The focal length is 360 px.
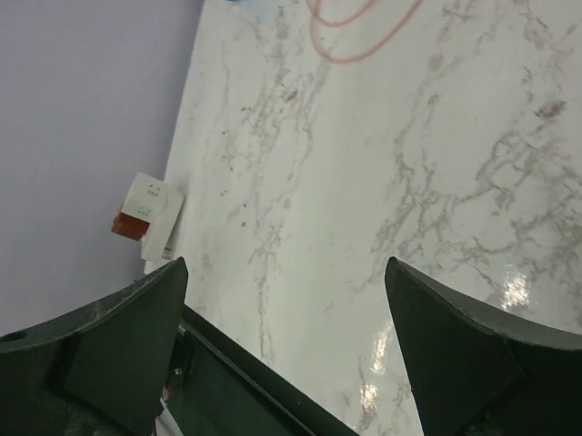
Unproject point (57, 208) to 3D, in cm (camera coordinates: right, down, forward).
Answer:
(-48.5, -2.2, 73.8)

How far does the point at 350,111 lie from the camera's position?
13.03 inches

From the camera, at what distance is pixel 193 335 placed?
0.520 meters

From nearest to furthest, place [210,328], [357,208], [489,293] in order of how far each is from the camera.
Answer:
[489,293], [357,208], [210,328]

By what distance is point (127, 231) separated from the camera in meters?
0.677

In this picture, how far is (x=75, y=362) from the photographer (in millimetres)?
73

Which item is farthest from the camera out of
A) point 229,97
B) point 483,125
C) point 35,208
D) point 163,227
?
point 35,208

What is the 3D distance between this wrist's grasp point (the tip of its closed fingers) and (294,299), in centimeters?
20.5

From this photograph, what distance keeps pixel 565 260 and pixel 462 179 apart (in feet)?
0.246

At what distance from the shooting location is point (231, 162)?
52.3cm

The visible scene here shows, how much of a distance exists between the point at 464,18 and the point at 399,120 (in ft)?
0.265

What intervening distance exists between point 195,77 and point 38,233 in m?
0.459

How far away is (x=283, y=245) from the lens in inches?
14.85

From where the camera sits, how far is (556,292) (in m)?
0.177

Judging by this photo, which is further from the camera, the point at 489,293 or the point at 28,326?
the point at 28,326

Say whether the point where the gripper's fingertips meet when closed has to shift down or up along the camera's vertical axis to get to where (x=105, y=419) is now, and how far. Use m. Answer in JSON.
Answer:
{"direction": "down", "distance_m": 0.028}

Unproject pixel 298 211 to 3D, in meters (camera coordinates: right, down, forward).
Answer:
(0.010, -0.008, 0.368)

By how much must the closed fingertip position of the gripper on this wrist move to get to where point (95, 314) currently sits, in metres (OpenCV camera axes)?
(-0.048, 0.004, -0.059)

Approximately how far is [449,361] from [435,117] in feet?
0.683

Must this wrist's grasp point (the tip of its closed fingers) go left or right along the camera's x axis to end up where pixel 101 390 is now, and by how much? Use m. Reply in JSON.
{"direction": "left", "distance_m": 0.042}

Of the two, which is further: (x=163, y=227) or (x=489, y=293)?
(x=163, y=227)

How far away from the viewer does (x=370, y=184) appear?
0.294 metres

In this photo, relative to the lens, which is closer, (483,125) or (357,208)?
(483,125)

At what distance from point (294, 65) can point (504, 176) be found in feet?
0.986

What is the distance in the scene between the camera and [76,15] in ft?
2.404

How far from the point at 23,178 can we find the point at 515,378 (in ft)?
2.827

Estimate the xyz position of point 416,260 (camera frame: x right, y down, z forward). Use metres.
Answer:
(0.088, 0.029, 0.246)
